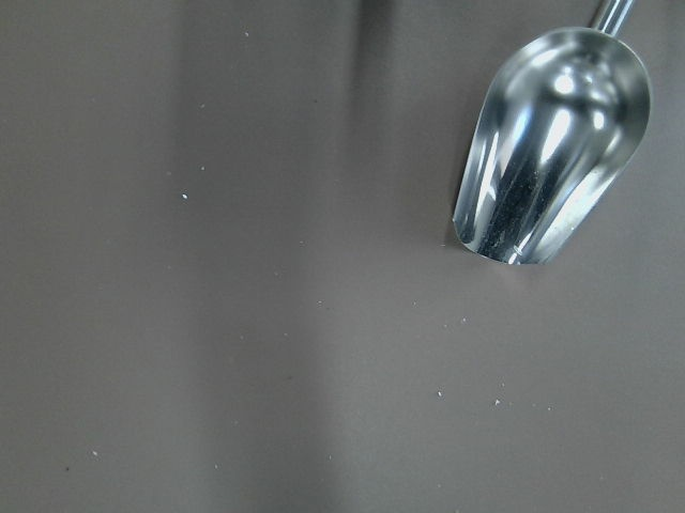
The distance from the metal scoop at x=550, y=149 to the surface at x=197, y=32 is 0.249 meters.
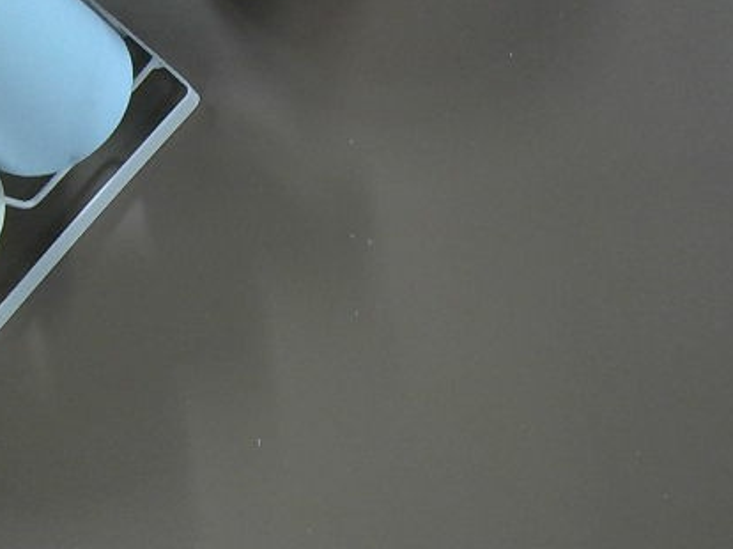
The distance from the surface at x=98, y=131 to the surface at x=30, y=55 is 0.045 meters.
